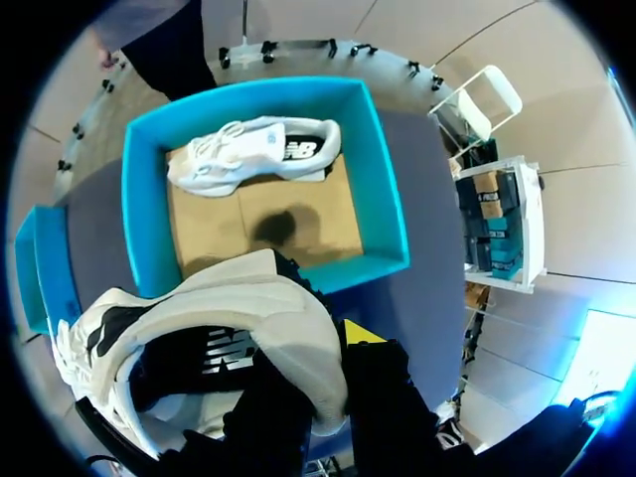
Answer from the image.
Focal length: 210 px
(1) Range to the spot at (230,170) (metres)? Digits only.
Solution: 0.257
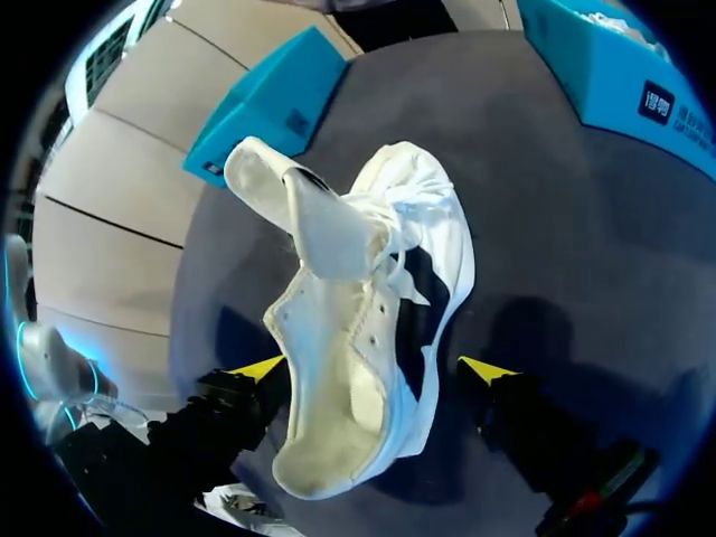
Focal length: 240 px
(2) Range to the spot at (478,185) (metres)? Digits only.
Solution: 0.200
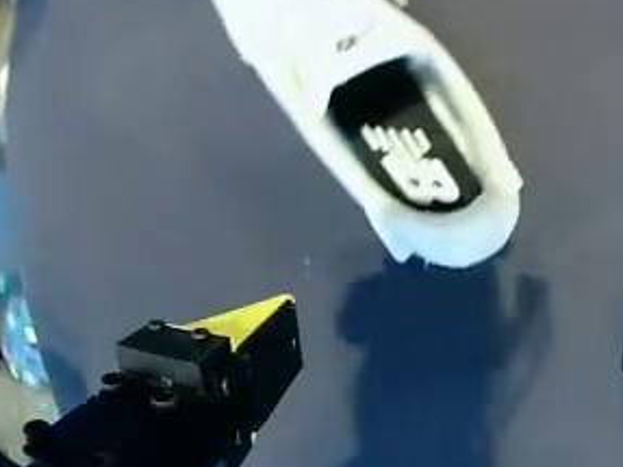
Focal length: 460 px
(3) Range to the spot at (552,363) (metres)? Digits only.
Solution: 0.268
